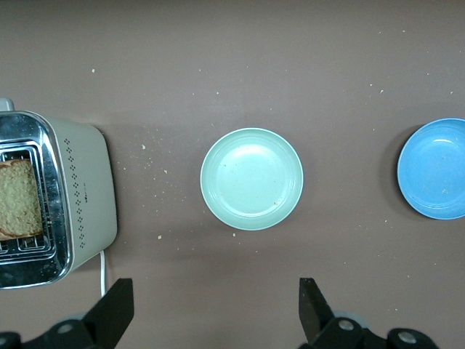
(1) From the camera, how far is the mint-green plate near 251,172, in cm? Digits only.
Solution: 55.9
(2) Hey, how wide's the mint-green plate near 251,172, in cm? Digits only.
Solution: 19.6
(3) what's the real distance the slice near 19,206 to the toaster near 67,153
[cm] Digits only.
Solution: 9.3
